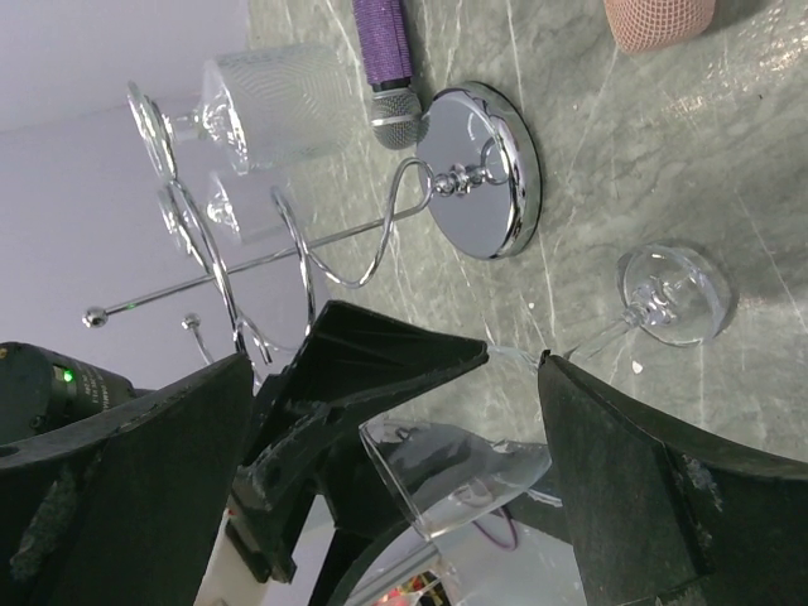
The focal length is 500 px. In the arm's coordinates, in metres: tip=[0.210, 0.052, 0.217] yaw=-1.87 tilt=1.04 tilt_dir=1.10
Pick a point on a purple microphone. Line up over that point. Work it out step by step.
Purple microphone: pixel (380, 24)
Spot straight below the gripper: (788, 186)
Offset right in the image ≈ -0.326 m
Offset up in the image ≈ 0.011 m
Image right, in the arm's axes = (cos(yaw), sin(yaw)) = (cos(-1.87), sin(-1.87)) = (-0.295, -0.956)
Image up, in the arm's axes = (-sin(yaw), cos(yaw)) = (0.956, -0.295)
Move = offset right × image right + offset up × image up = -0.326 × (-0.295, -0.956) + 0.011 × (0.956, -0.295) = (0.107, 0.308) m
Target = tip + move = (0.210, 0.052) + (0.107, 0.308) = (0.317, 0.360) m
Length of the move = √(0.107² + 0.308²) = 0.326 m
Lined up to begin with (within 0.02 m)? 0.326 ≥ 0.02, so no
